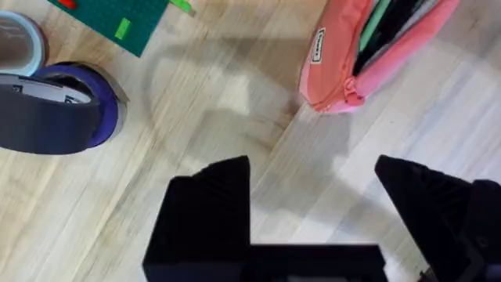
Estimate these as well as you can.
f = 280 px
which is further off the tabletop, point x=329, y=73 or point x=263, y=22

Point x=329, y=73

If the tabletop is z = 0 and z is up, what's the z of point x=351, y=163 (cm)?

0.0 centimetres

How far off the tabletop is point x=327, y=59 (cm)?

6.0 centimetres

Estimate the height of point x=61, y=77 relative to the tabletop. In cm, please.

4.9 centimetres

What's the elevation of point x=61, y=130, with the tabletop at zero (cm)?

11.3 centimetres

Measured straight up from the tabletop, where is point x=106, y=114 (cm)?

5.0 centimetres

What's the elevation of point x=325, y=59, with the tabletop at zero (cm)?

5.5 centimetres

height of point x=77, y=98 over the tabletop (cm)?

4.8 centimetres

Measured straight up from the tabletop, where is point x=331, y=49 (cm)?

6.6 centimetres

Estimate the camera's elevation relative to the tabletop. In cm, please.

36.6 centimetres

